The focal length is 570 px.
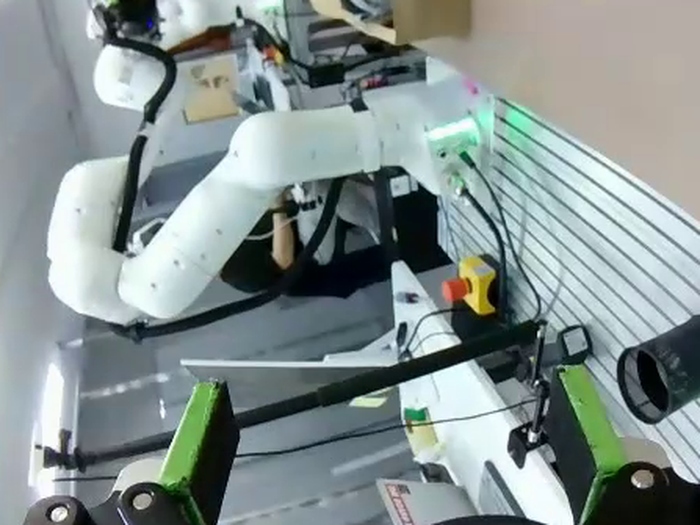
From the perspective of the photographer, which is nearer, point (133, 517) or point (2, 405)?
point (133, 517)

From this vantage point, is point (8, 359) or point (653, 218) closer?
point (653, 218)

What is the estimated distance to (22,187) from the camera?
356.0 cm

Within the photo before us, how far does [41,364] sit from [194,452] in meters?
3.621

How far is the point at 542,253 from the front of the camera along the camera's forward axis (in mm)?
806

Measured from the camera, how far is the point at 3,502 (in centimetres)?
220.9

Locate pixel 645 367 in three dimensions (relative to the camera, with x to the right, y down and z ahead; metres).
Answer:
(0.298, 0.108, 0.516)

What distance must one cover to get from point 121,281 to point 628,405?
2.357 ft

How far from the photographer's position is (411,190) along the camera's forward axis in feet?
7.639

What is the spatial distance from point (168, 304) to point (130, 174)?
26.7 centimetres

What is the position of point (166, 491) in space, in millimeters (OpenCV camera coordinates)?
(-35, 44, 100)

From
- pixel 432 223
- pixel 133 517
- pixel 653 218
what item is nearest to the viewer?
pixel 133 517

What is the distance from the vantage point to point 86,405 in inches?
128.78

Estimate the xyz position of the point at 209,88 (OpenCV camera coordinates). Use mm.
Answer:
(-852, -1042, 3257)

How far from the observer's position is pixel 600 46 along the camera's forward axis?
14.39 inches

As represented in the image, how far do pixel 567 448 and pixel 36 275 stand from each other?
4.001 m

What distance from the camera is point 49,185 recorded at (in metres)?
4.121

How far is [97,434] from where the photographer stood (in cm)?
310.6

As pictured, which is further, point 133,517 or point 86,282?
point 86,282

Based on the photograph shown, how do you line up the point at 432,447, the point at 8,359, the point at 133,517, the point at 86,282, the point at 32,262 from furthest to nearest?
the point at 32,262, the point at 8,359, the point at 432,447, the point at 86,282, the point at 133,517

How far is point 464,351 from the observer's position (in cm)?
64.5

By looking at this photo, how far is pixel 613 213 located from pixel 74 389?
348.5cm

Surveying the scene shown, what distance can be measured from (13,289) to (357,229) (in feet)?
6.999
